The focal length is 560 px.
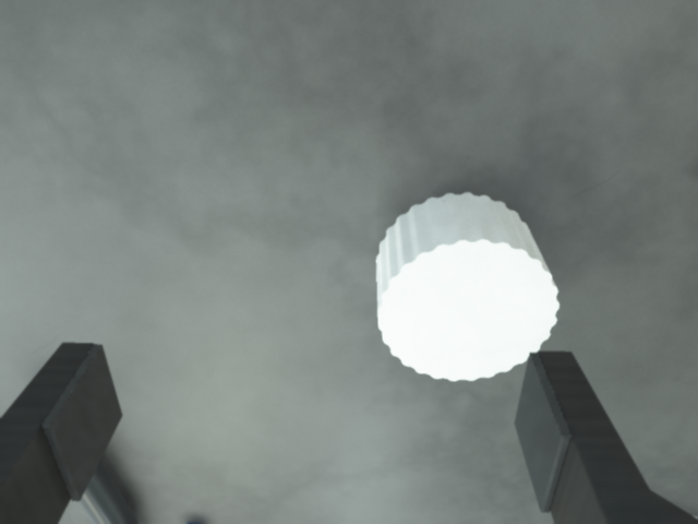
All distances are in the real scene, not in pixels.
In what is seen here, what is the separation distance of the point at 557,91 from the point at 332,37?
0.072 metres

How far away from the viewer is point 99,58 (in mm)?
174

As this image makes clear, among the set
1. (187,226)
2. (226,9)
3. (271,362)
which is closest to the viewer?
(226,9)

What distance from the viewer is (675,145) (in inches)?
7.25

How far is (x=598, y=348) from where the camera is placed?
23.3 centimetres

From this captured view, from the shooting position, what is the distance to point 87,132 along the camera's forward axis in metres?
0.187

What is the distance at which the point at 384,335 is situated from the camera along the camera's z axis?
7.49 inches

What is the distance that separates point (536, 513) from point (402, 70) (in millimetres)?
243

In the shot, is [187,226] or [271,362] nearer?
[187,226]

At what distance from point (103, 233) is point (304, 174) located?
80mm

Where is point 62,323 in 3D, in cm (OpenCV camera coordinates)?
(-11.9, 2.6, 23.3)

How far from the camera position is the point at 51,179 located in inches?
7.75

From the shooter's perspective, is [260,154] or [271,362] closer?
[260,154]

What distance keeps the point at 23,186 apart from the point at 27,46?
5.0cm

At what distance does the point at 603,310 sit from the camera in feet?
0.728

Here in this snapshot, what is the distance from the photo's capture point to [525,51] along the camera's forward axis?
169 mm

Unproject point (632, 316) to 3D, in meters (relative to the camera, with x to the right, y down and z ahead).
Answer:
(0.113, 0.022, 0.223)
